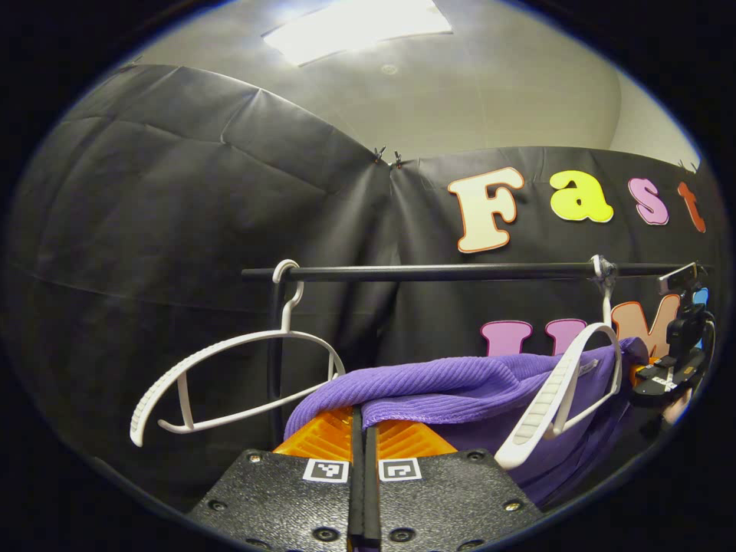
Q: Seen from the camera, which is farther off, point column 340, row 208 or the black rail seen at column 450, row 271?
A: point column 340, row 208
Q: please estimate depth for point column 281, row 137
A: 548 mm
Q: does point column 385, row 432 sit closer to the lens than point column 393, row 274 does
Write 1 for yes and 0 for no.
A: 1
Q: Let me know the depth of point column 277, row 149.
A: 533 mm
Q: What's the range from the camera to point column 215, row 174?
A: 393 mm
Q: How far does the camera sit from point column 250, row 188?
A: 465 mm
